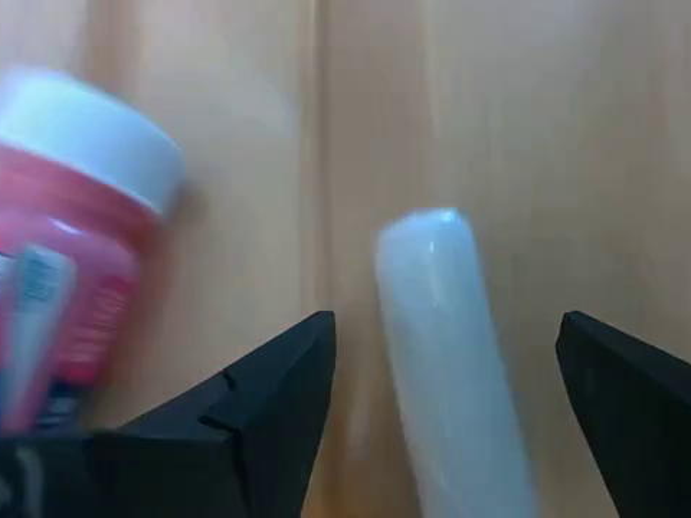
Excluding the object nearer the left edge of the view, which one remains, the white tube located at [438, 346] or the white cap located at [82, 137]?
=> The white tube.
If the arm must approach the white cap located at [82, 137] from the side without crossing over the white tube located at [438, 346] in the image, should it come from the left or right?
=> Left.
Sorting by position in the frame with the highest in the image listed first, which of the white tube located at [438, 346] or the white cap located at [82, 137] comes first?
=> The white cap.
